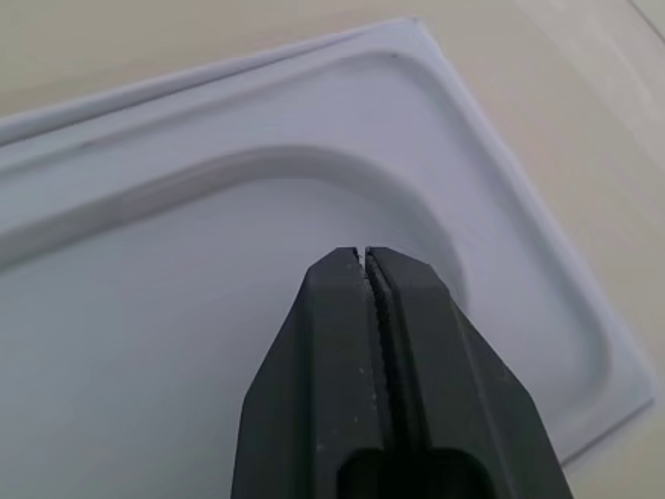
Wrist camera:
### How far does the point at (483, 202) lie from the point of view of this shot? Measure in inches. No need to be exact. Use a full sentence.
In this image, the depth of the point at (483, 202) is roughly 5 inches.

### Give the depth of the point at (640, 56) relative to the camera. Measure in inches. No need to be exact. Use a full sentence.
The distance from the camera to the point at (640, 56) is 7 inches.

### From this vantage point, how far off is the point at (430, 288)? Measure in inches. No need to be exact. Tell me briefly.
The scene depth at the point at (430, 288) is 3 inches.

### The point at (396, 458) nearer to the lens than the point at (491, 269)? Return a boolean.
true

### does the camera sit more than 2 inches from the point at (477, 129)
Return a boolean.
true

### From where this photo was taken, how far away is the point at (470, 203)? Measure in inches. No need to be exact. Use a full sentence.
The range from the camera to the point at (470, 203) is 5 inches.

